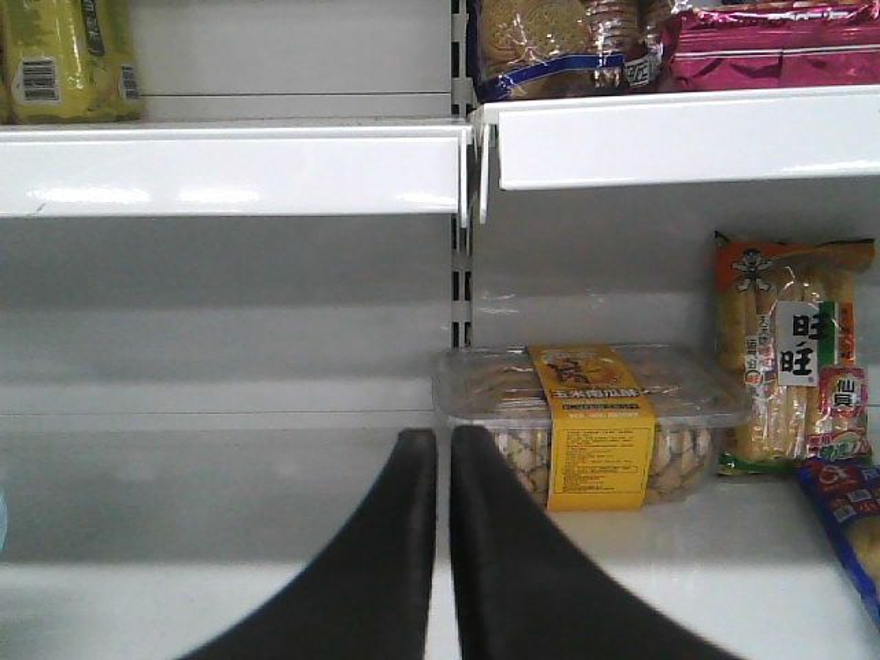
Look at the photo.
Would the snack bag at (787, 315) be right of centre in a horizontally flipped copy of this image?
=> no
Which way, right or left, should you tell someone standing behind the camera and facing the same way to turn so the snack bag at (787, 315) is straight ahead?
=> right
